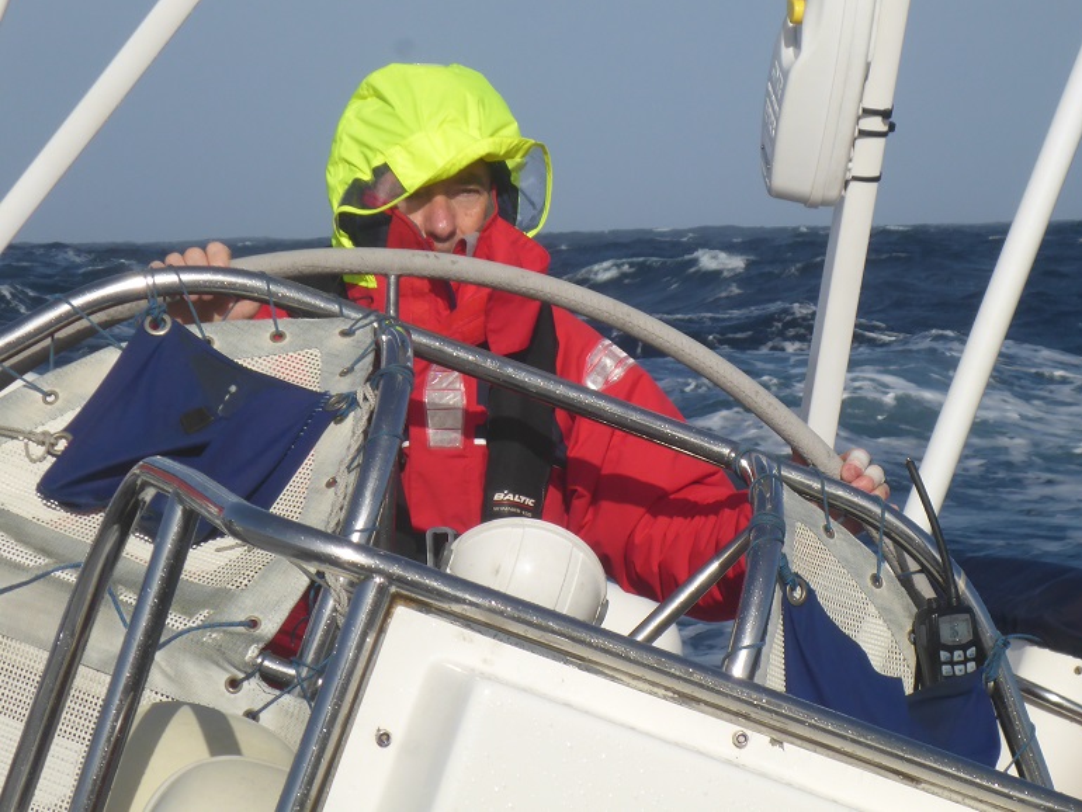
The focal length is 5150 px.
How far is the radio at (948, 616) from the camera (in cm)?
512.0
